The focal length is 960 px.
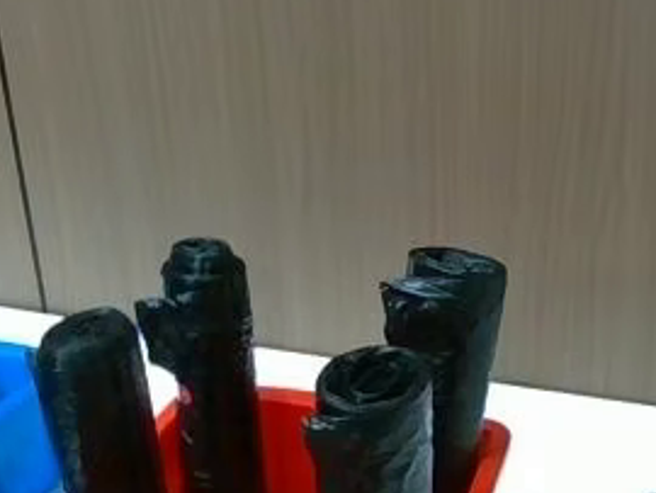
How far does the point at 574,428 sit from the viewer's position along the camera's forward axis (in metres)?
0.595

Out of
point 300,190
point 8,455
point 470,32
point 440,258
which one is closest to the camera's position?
point 440,258

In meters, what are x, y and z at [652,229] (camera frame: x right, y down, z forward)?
(0.199, -0.010, 0.572)

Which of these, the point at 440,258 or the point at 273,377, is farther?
the point at 273,377

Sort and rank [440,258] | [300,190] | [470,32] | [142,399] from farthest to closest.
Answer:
[300,190]
[470,32]
[440,258]
[142,399]

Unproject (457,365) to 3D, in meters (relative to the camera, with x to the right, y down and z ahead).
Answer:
(0.058, 0.053, 0.423)

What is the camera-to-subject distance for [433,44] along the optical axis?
0.585 metres

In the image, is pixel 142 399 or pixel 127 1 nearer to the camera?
pixel 142 399

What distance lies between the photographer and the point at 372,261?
0.658 metres

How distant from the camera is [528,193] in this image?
23.42 inches

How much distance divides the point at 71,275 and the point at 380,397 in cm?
48.3

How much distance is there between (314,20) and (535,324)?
0.244 m

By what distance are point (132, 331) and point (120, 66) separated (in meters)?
0.342

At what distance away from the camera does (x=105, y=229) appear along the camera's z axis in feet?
2.423

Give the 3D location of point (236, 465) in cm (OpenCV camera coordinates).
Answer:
(-4.4, 10.9, 48.6)

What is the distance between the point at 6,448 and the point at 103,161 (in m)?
0.257

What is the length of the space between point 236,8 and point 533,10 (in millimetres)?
195

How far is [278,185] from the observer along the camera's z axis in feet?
2.181

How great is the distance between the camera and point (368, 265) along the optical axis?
26.00 inches

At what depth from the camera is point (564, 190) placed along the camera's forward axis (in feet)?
1.920

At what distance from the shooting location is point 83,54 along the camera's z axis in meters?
0.690

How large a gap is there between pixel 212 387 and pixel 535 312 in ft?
0.814

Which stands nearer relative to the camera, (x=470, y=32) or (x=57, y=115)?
(x=470, y=32)
